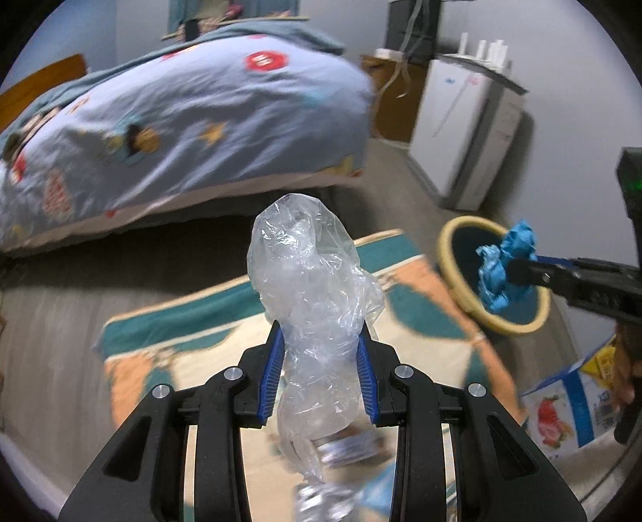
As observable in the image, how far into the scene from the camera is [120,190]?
1.292 feet

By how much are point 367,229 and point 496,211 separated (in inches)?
24.99

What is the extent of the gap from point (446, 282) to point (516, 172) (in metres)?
0.78

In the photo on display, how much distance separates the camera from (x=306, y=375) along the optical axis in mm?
109

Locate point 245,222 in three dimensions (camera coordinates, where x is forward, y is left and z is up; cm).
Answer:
(73.9, 23.6, 13.4)

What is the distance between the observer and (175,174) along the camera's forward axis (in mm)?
391

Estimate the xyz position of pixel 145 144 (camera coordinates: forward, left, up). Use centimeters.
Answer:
(35.7, 35.1, 24.1)

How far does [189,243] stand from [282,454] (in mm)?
646

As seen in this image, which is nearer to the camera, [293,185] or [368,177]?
[293,185]

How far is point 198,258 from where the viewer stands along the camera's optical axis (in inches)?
25.12

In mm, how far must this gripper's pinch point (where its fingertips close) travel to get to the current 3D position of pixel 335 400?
39

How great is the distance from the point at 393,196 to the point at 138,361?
937 mm

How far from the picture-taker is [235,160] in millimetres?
382

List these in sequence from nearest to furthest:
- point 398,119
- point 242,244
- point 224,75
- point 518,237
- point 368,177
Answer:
point 518,237
point 224,75
point 242,244
point 368,177
point 398,119

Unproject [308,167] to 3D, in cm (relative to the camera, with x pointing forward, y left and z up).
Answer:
(38.9, 2.2, 16.2)

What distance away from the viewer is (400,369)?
7.5 cm

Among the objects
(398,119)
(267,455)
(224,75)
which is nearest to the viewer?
(267,455)

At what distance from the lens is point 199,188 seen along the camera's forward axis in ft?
1.34

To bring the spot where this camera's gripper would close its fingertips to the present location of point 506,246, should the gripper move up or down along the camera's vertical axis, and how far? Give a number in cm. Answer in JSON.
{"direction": "up", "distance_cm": 5.0}

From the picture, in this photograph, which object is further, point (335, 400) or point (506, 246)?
point (506, 246)

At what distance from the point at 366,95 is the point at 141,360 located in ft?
1.81

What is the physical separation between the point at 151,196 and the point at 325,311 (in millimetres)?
488

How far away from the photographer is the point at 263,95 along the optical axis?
33.1cm

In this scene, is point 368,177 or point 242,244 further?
point 368,177

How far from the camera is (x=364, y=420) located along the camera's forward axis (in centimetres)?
23.5

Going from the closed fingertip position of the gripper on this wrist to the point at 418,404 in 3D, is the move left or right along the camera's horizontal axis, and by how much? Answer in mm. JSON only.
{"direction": "right", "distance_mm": 28}

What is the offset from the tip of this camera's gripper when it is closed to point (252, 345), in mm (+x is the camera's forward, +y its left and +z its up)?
(153, 84, -63)
